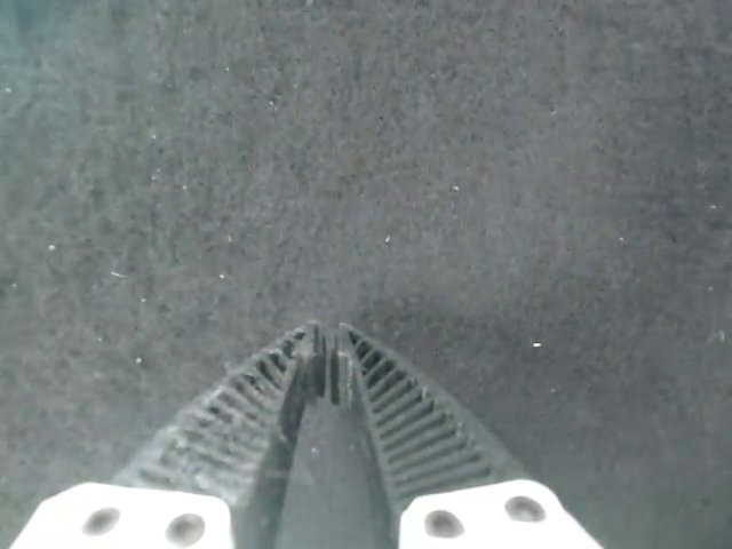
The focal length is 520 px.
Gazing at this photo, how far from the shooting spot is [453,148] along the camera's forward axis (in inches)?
5.57

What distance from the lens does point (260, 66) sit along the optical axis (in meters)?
0.140

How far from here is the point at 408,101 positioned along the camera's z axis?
0.449ft

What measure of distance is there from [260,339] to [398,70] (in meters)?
0.079

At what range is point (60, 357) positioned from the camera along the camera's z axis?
0.451 ft

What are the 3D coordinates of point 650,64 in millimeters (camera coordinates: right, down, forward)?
(81, -56, 144)

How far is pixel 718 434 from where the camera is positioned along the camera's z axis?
0.145 metres

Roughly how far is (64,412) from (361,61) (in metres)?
0.120

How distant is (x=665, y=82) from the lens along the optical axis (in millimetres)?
144

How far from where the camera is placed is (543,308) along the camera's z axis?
0.141 metres

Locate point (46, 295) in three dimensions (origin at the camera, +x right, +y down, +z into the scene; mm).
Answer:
(-83, 7, 138)

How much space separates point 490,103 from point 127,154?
0.326 ft

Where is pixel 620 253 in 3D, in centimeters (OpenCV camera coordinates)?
(7.3, -0.4, 14.5)

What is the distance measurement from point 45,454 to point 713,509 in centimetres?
18.3

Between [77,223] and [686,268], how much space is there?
0.166 m

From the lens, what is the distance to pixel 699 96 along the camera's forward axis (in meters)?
0.144

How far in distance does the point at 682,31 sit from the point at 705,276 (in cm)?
6.8

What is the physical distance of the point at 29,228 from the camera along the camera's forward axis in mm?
139
